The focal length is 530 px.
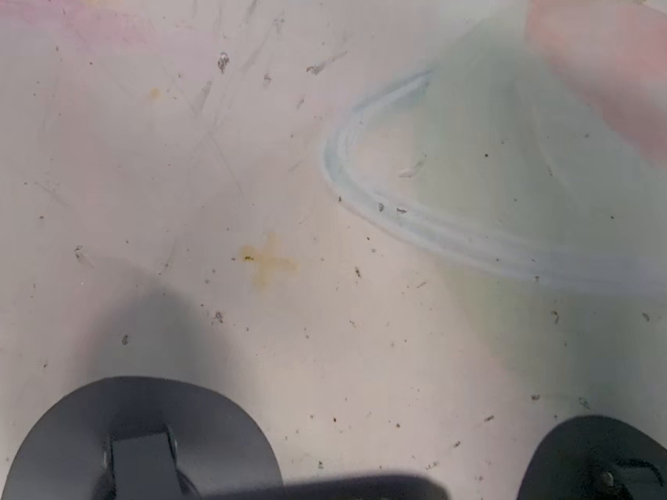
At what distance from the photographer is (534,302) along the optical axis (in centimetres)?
26.2

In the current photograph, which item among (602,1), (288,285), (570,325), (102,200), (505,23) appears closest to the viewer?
(102,200)

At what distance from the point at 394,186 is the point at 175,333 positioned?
0.114 m

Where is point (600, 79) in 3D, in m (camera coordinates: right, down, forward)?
(0.123, -0.079, 0.299)

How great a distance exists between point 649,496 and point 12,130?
280 mm

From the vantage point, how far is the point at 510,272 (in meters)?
0.260

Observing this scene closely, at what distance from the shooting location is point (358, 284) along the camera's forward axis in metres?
0.235

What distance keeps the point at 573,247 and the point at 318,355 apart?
128mm

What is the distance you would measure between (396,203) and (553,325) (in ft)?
0.268

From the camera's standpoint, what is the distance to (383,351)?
233mm

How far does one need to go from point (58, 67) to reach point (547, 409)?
0.810 feet

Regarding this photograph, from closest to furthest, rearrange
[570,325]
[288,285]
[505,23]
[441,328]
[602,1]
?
[288,285] < [441,328] < [570,325] < [505,23] < [602,1]

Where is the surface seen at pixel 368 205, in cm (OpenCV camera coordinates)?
(1.2, -1.8, 24.3)

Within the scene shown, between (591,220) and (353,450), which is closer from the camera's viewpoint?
(353,450)

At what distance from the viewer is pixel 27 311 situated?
18.5cm

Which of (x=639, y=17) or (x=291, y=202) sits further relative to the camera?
(x=639, y=17)

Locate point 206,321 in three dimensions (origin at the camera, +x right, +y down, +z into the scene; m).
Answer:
(-0.052, 0.027, 0.209)

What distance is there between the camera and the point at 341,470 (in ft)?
0.715

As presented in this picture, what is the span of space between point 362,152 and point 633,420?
152 millimetres

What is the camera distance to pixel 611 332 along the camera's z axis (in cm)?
27.1

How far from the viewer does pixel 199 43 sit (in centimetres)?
22.9

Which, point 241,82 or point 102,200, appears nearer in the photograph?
point 102,200

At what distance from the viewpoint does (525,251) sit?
10.44 inches
